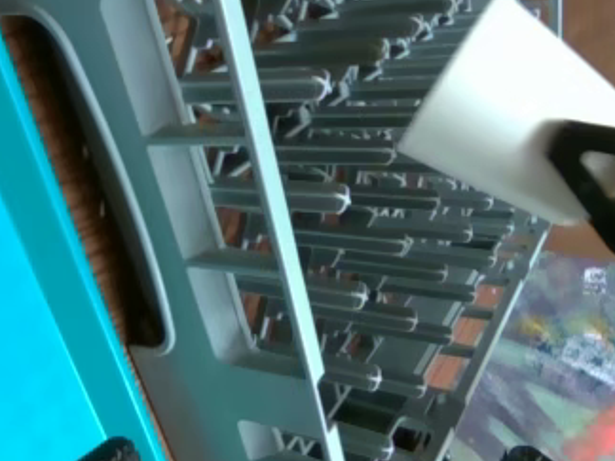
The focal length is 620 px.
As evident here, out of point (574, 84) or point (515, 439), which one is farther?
point (515, 439)

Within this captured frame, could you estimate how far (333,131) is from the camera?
388 mm

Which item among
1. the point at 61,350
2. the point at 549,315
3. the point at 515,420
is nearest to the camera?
the point at 61,350

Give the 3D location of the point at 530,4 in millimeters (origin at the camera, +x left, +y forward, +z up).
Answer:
(-210, 581, 213)

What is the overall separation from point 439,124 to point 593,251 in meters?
0.75

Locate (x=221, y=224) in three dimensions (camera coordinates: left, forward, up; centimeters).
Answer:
(3.7, 26.9, 0.2)

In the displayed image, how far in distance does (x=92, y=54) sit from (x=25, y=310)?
0.10 meters

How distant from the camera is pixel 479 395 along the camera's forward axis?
1134 mm

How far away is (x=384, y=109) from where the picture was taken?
37.5 cm

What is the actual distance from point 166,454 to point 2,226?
15.7 cm

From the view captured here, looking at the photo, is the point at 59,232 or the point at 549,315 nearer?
the point at 59,232

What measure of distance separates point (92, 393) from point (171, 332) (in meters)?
0.05

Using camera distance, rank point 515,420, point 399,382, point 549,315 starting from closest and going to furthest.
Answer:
point 399,382 < point 549,315 < point 515,420

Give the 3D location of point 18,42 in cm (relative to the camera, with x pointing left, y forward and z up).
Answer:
(10.8, 23.5, 7.0)

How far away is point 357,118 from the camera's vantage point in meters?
0.38

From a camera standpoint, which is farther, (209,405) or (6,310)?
(209,405)

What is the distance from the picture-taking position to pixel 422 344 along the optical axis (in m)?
0.49

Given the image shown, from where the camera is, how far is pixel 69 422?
0.27m

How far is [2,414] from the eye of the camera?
24.2 centimetres

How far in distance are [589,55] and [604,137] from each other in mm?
630

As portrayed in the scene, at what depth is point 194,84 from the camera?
0.710 feet

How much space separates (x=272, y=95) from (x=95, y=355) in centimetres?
13.5

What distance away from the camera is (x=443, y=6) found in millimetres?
385
